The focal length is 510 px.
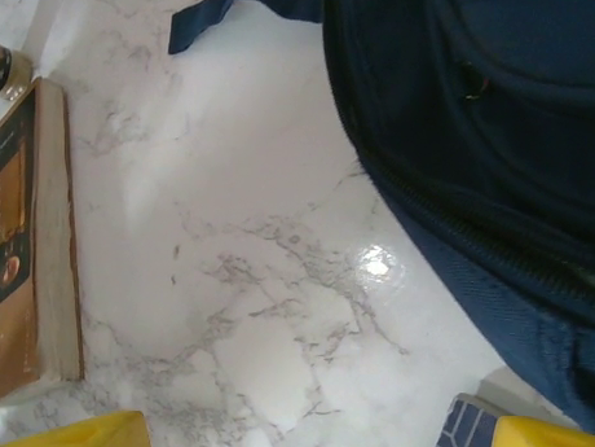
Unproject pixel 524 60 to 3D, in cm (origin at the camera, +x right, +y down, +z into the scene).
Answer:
(5.2, -3.7, 11.5)

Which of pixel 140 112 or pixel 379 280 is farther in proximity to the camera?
pixel 140 112

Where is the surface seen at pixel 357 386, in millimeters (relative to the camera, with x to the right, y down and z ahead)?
(24, 64, 197)

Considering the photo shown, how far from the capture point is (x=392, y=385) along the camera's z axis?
188 mm

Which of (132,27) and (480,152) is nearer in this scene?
(480,152)

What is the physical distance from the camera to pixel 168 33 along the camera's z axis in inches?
12.45

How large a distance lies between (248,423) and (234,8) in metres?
0.21

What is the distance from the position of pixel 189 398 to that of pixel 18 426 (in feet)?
0.54

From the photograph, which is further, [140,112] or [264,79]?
[140,112]

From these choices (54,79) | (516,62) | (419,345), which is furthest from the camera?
(54,79)

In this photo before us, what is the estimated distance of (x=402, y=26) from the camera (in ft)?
0.56

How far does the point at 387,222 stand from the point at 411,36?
7.0 cm

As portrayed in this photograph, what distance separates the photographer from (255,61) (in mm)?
265

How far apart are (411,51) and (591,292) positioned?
0.10 metres

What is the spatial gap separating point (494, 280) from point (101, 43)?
13.25 inches

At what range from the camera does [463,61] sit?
136mm

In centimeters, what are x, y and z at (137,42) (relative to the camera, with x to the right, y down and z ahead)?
(-10.2, -11.6, 33.5)

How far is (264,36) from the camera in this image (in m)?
0.26

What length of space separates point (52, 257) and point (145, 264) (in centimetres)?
7.5

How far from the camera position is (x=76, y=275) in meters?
0.33

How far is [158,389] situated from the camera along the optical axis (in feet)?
0.87

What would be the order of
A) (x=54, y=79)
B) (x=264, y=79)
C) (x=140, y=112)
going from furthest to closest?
(x=54, y=79)
(x=140, y=112)
(x=264, y=79)

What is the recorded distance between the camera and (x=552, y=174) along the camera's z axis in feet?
0.40
